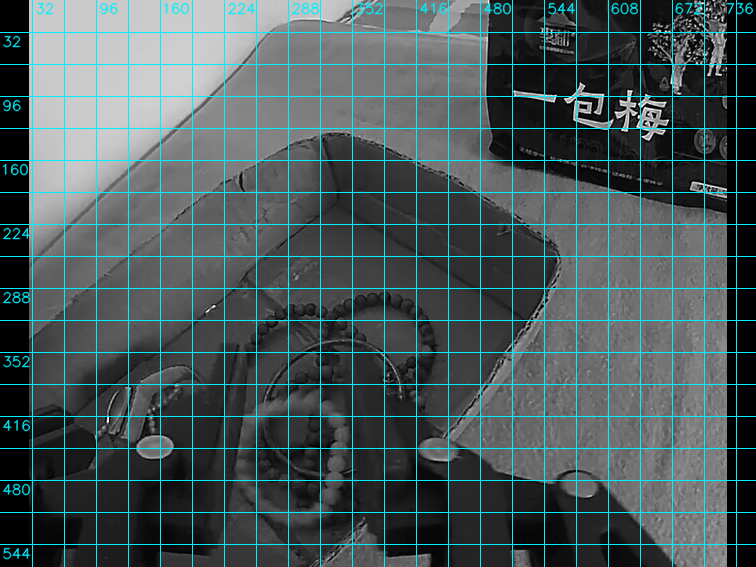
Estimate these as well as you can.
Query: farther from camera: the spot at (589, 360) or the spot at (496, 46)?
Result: The spot at (496, 46) lies farther out.
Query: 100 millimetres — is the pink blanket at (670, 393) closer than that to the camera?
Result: no
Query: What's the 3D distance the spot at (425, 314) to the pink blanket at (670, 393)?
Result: Roughly 145 millimetres.
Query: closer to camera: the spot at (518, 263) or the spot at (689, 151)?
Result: The spot at (518, 263) is nearer the lens.
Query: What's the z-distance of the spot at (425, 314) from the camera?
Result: I'd say 256 millimetres.
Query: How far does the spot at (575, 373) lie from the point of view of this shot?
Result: It's about 232 millimetres away.
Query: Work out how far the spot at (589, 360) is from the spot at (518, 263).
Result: Somewhere around 68 millimetres.
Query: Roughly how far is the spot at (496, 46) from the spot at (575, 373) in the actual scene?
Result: I get 206 millimetres.
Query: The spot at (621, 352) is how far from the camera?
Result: 235 millimetres from the camera.
